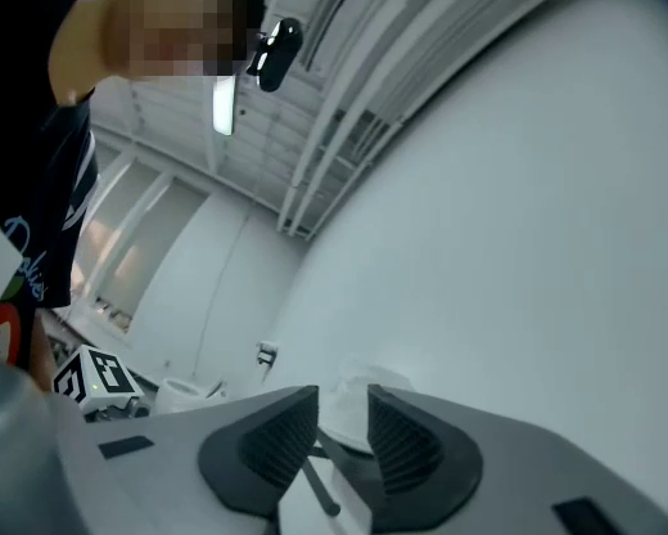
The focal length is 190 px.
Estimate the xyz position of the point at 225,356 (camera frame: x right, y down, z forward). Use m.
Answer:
(-1.167, 0.926, 1.790)

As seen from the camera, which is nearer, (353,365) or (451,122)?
(353,365)

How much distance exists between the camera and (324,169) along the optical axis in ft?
5.051

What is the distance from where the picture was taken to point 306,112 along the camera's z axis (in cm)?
153.3

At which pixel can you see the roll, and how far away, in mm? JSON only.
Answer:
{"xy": [359, 404], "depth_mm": 192}

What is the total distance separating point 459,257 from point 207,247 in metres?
2.572

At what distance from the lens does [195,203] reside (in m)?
2.336

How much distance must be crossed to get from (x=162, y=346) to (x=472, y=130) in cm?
274.2

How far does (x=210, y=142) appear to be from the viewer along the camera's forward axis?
1.812 m

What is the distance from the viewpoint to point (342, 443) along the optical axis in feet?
0.558

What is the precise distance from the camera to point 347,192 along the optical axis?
1.945 meters

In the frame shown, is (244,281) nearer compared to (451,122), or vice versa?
(451,122)

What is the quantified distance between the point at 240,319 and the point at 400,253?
204.1 centimetres

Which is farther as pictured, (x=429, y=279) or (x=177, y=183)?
(x=177, y=183)

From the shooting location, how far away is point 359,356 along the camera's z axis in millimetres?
391

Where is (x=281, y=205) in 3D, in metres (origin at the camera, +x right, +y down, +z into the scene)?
(-0.708, -0.857, 2.590)

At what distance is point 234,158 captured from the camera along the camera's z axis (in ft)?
7.147

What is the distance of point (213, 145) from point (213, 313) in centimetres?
190.5
